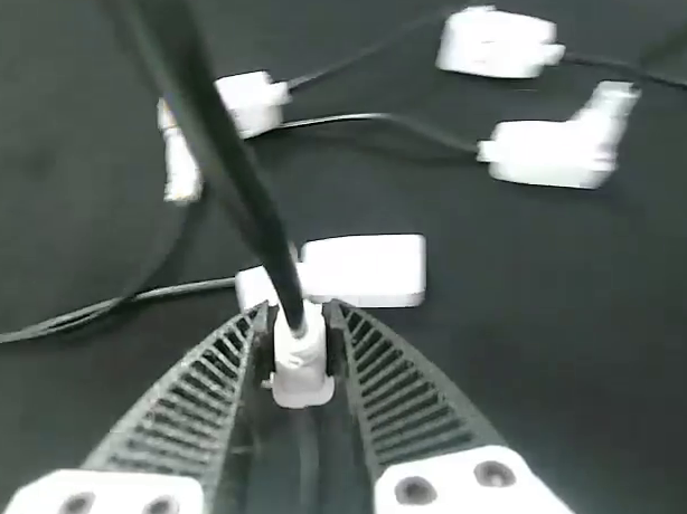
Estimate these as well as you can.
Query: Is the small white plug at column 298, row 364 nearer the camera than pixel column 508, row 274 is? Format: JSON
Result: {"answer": true}
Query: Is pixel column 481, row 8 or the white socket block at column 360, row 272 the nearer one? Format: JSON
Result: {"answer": "white socket block at column 360, row 272"}
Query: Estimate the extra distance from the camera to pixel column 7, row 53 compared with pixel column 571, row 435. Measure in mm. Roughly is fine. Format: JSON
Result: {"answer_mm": 89}
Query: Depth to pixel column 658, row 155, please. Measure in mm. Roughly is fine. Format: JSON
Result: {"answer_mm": 279}
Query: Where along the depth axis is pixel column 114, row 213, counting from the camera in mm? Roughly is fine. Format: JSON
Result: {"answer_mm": 258}
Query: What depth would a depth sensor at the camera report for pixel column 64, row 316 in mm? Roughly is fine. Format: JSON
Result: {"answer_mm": 233}
